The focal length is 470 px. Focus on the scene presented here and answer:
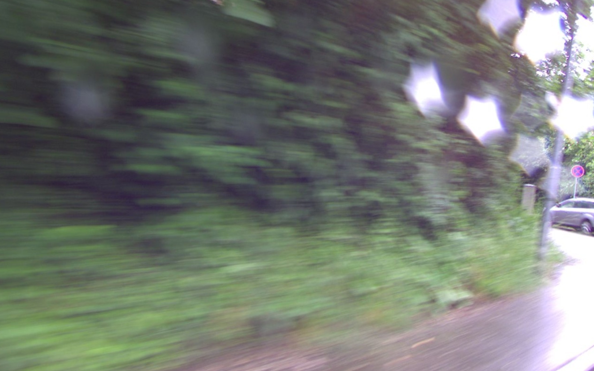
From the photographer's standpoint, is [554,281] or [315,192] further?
[554,281]

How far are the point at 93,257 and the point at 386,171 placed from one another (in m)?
3.80

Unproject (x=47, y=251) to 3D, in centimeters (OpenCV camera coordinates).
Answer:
(-166, 42, 312)

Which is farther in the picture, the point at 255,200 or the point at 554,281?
the point at 554,281

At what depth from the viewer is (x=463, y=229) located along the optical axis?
6.55m

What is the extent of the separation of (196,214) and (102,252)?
73cm

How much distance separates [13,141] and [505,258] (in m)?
5.71

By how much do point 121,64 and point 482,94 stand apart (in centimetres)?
485

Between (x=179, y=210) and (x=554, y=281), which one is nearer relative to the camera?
(x=179, y=210)

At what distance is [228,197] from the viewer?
4598mm

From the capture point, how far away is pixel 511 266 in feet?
21.6

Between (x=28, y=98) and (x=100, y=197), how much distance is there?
2.96ft

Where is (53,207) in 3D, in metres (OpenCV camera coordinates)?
(-1.84, 0.16, 3.56)

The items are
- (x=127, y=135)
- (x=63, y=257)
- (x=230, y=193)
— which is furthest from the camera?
(x=230, y=193)

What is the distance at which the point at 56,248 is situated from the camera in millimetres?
3392

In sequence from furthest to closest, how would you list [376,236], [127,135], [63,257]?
1. [376,236]
2. [127,135]
3. [63,257]

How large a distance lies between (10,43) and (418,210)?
4.42 metres

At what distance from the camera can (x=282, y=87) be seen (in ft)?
14.0

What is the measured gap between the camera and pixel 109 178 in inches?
159

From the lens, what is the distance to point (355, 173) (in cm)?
541

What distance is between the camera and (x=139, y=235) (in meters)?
3.72

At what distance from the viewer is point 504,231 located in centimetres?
781

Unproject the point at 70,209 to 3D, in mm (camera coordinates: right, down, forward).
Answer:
(-1747, 177, 3634)
